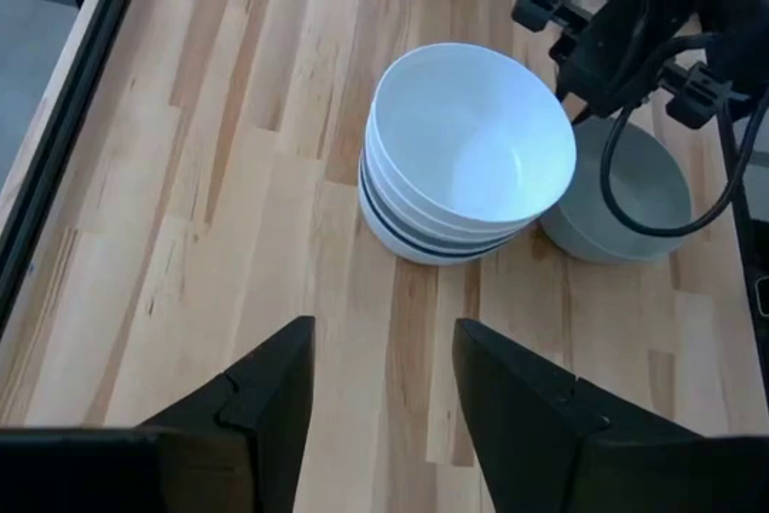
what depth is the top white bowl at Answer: Approximately 38.1cm.
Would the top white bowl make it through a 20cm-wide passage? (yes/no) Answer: yes
